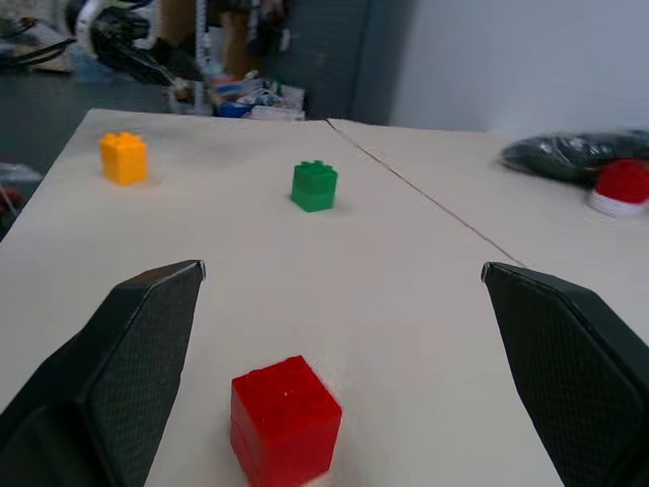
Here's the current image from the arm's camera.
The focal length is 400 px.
1. Quick one: depth of the spot at pixel (518, 281)? Roughly is fine. Tell me briefly.
85 mm or so.
2. Give the pixel coordinates of the red cube. Not visible? Then just say "none".
(285, 417)
3. in the picture how much farther away the spot at pixel (399, 176) is than the spot at pixel (138, 174)
Roughly is fine. Tell me briefly.
Just about 131 mm.
